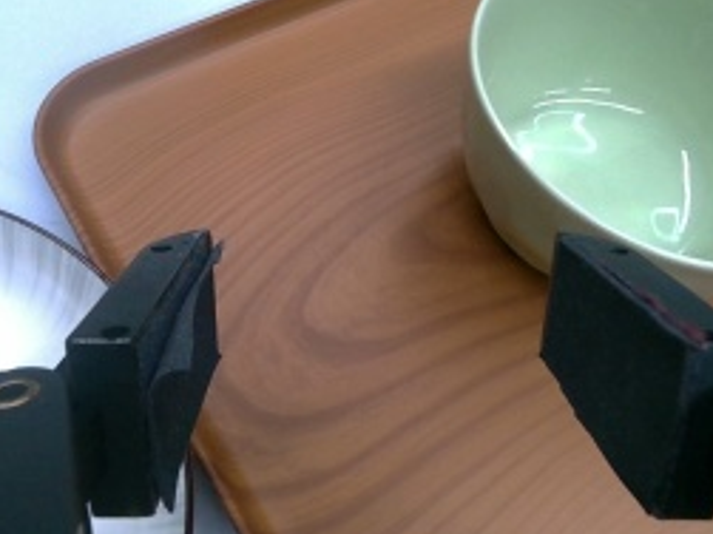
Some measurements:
**What's the depth to the surface at <41, 268>? [cm] Leave out the unit.**
17.3

**What's the camera's distance to the surface at <498, 203>? [cm] Leave out the unit.**
18.7

**Estimate the distance between the camera and the surface at <214, 26>. [cm] Leave out the unit.**
23.5

**how far away is the surface at <580, 69> from the camera in this shot
[cm] Leave out the unit.**
23.3

**the surface at <444, 259> vs the surface at <444, 498>, which is further away**
surface at <444, 259>

